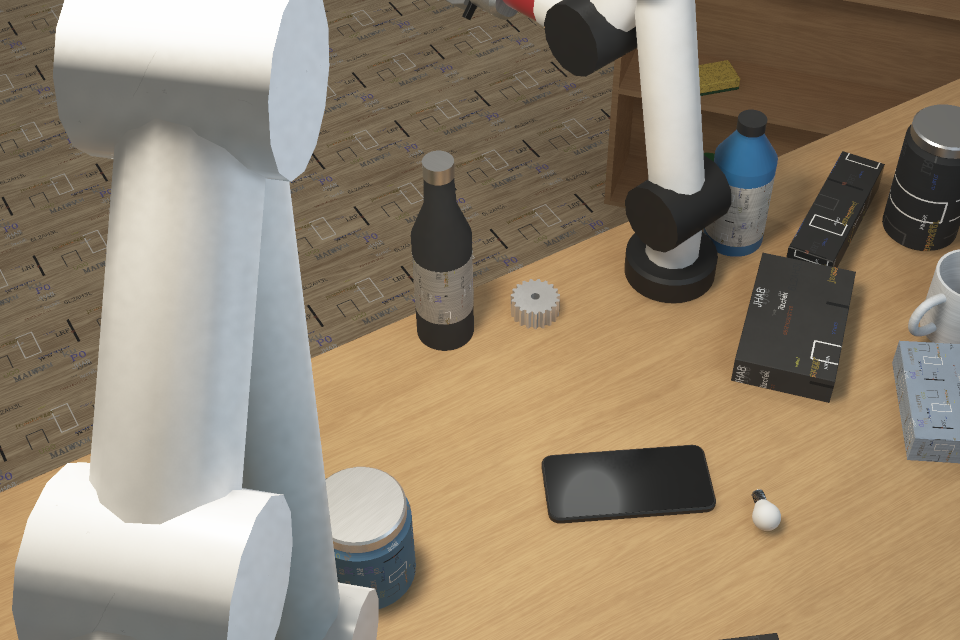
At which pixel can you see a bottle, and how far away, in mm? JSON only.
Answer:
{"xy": [442, 260], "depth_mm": 1318}

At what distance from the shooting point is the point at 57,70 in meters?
0.620

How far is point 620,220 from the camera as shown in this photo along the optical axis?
287.9cm

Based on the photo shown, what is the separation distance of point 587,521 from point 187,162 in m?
0.731

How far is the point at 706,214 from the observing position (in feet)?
4.558

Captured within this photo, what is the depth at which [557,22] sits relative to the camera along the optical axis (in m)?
1.310

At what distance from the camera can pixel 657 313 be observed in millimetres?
1446

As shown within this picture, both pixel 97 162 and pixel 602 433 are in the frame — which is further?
pixel 97 162

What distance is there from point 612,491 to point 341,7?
2394mm

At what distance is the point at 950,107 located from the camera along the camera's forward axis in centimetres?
144.3

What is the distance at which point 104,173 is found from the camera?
9.849 feet

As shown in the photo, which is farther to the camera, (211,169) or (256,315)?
(256,315)

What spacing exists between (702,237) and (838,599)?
437 mm

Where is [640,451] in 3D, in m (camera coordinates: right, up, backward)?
(0.154, -0.126, -1.311)

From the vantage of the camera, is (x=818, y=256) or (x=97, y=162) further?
(x=97, y=162)

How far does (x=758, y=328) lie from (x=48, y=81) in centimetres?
233.5

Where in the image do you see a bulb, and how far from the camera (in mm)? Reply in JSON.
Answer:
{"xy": [764, 512], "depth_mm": 1241}

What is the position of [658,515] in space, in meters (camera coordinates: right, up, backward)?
(0.166, -0.182, -1.267)

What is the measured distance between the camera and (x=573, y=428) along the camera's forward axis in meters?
1.342
